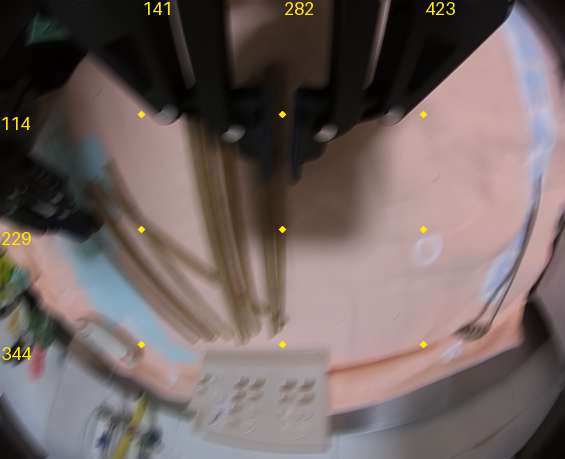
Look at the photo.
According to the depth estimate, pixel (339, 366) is 0.282 m from the camera.
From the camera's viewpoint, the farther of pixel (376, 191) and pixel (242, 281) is pixel (242, 281).
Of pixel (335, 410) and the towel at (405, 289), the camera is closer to the towel at (405, 289).
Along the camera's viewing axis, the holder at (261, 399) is 0.204 m out.
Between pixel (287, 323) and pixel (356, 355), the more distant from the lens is pixel (356, 355).
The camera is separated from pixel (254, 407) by 0.194 m.
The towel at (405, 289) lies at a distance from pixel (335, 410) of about 0.229 m.
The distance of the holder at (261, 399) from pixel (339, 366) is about 0.139 m.
